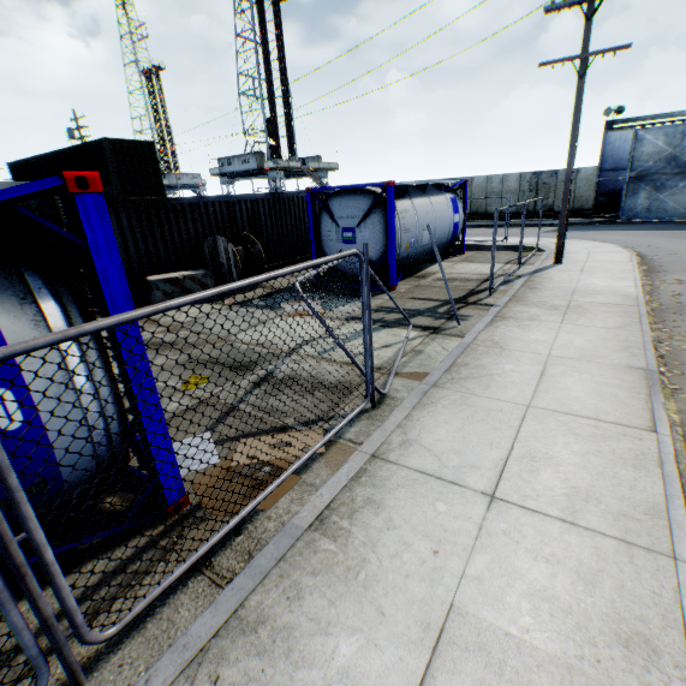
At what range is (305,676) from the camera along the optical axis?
238 centimetres

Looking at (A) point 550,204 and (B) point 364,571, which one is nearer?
(B) point 364,571

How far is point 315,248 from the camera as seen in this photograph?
12515mm

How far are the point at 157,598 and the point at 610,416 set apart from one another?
515 cm

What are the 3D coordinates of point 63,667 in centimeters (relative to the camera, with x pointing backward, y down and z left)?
(-254, 213, 183)

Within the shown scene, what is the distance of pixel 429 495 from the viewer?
3.71 m

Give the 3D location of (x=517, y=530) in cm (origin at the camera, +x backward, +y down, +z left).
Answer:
(-326, 160, -150)

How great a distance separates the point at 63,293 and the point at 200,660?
2.68 metres

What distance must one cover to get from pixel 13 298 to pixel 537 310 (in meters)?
9.09

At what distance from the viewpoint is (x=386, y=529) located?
3.37m

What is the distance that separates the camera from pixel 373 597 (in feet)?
9.22

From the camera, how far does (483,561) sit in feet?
9.88

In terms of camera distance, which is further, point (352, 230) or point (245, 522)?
point (352, 230)

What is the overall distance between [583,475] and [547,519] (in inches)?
31.6

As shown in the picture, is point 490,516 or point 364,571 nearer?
point 364,571

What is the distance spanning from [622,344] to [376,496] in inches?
223

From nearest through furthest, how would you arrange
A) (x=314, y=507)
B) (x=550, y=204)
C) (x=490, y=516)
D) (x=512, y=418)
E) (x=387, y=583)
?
(x=387, y=583) → (x=490, y=516) → (x=314, y=507) → (x=512, y=418) → (x=550, y=204)

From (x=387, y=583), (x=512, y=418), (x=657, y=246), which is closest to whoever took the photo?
(x=387, y=583)

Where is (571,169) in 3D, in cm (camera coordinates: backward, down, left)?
(-1230, -557, -737)

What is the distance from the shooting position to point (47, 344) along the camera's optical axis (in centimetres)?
201

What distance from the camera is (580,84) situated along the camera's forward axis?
11460 millimetres

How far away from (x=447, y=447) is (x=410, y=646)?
218 cm

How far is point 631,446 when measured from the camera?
415 cm
